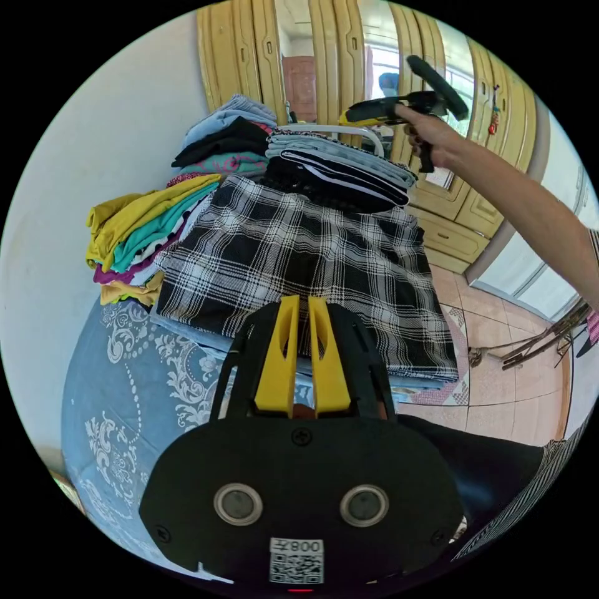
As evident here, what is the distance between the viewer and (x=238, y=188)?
25.8 cm

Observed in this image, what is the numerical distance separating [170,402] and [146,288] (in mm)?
295

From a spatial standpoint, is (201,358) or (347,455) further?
(201,358)

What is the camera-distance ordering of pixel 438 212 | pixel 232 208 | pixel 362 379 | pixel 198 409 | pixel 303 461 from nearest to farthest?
1. pixel 303 461
2. pixel 362 379
3. pixel 232 208
4. pixel 198 409
5. pixel 438 212

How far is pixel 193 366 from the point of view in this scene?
0.387 m

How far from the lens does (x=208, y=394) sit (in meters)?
0.352

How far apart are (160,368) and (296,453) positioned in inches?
21.65

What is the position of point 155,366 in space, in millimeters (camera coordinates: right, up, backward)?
(-436, -182, -385)

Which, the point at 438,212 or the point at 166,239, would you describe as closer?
the point at 166,239

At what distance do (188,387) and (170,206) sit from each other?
0.479 m

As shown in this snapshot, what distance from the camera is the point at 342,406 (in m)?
0.062

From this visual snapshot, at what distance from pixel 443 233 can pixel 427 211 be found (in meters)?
0.232

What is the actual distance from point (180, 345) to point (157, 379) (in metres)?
0.125

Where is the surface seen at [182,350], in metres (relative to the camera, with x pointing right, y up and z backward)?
(-0.337, -0.127, -0.412)

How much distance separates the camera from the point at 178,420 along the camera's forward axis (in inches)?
12.35

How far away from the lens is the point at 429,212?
71.5cm

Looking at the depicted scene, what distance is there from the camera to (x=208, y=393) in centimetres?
35.3

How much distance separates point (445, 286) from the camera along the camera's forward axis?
1043 millimetres

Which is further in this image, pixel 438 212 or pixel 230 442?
pixel 438 212

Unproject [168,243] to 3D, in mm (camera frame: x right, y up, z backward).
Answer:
(-338, 155, -344)

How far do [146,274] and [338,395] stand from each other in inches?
17.87

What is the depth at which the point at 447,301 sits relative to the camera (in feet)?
3.188

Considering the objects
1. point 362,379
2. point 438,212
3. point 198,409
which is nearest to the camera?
point 362,379
